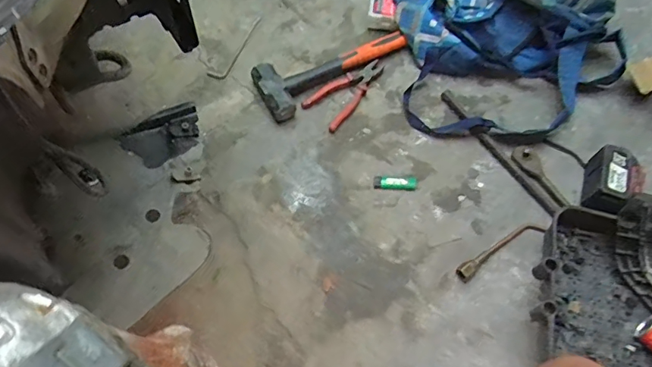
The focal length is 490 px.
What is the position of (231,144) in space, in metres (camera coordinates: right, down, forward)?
(-0.187, -0.077, 0.967)

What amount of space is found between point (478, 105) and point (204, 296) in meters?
0.69

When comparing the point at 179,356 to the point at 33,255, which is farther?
the point at 33,255

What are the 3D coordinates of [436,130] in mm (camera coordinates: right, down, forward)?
(229, -110, 1013)

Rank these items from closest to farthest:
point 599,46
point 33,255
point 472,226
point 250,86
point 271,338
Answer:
1. point 33,255
2. point 271,338
3. point 472,226
4. point 250,86
5. point 599,46

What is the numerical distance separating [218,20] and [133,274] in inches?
27.97

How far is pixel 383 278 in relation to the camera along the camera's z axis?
0.86 meters

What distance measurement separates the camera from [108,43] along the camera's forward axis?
3.399 feet

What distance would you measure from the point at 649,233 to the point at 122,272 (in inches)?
32.19

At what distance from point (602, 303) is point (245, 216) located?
632mm

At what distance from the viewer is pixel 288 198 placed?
920mm

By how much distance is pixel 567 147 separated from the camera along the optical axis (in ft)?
3.37

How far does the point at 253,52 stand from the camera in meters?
1.03

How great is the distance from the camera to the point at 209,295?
0.82 meters

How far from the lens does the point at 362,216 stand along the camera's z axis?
0.91 metres

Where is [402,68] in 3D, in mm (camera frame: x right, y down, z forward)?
(165, -246, 1044)

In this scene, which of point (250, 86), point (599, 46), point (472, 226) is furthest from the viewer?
point (599, 46)

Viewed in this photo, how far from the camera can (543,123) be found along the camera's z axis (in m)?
1.04

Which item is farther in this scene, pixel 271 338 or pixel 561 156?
pixel 561 156

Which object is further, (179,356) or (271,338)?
(271,338)

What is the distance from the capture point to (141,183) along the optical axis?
0.68 metres

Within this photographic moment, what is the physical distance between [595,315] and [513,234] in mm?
186

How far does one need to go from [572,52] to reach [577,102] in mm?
125
